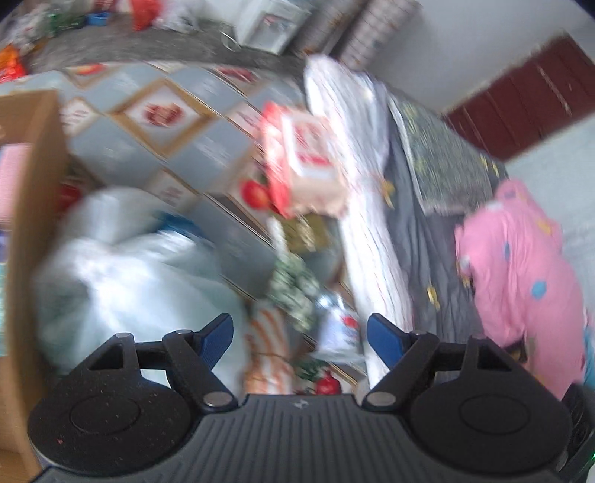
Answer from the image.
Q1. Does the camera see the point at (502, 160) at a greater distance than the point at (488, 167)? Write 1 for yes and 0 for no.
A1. 1

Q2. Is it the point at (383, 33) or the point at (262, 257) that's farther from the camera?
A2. point at (383, 33)

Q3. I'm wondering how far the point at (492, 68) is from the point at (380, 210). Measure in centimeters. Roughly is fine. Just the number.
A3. 260

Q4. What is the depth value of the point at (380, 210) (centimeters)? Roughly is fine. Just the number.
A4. 41

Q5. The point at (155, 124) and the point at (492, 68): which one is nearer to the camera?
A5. point at (155, 124)

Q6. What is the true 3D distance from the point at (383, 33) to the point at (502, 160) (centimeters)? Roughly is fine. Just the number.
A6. 160

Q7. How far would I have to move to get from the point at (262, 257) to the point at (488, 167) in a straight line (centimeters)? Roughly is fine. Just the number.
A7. 111

